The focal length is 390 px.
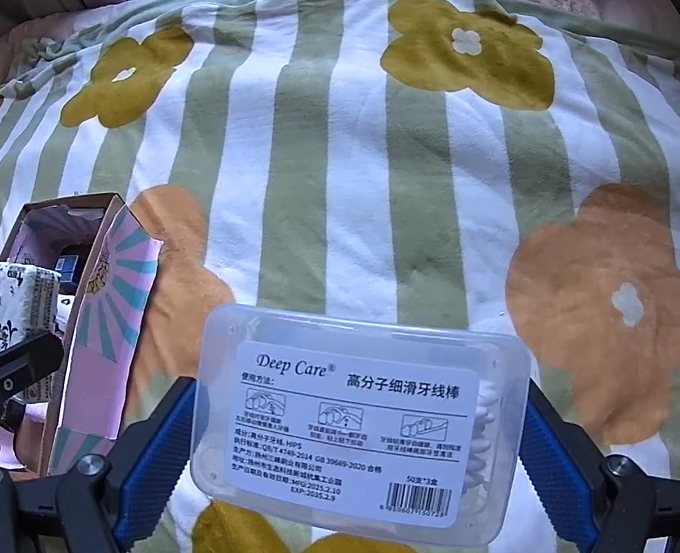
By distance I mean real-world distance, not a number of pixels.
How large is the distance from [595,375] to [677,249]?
0.202 m

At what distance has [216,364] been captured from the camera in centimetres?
10.3

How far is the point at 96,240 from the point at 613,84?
0.654 meters

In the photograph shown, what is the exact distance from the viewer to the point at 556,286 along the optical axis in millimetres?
361

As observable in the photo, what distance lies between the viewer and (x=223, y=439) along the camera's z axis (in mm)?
98

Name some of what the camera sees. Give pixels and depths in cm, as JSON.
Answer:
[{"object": "cardboard box", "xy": [93, 344], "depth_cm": 31.1}]

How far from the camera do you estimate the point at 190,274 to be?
1.347ft

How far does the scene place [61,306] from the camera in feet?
1.197

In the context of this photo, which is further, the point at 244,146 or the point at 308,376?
the point at 244,146

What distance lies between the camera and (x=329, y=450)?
9.1 centimetres

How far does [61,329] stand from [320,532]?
0.347 m

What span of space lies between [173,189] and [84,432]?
30.6 centimetres

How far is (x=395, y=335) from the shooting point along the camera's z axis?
9.6 centimetres

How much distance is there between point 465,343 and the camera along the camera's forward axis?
93mm

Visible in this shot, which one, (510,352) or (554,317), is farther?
(554,317)

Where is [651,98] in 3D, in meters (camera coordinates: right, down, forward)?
(0.427, -0.245, 0.367)

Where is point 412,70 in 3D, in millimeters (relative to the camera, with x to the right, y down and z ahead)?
(93, -268, 452)

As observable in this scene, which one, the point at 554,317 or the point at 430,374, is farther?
the point at 554,317
